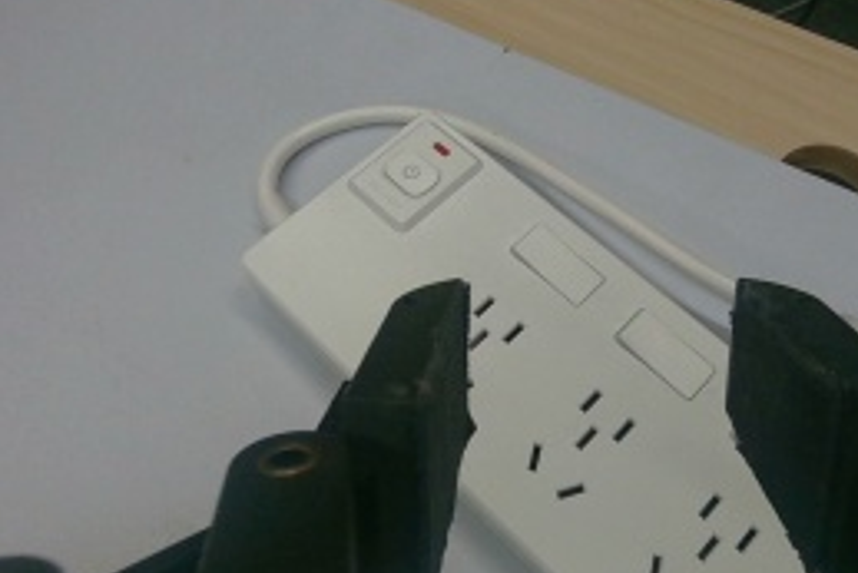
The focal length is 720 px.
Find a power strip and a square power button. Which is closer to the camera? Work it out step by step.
Power strip: pixel (607, 475), depth ≈ 20.0 cm
Square power button: pixel (422, 167), depth ≈ 24.3 cm
Compare the depths: 20.0 < 24.3
Closer: power strip
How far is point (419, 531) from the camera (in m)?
0.072
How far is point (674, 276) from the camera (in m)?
0.255
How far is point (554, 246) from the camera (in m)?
0.232
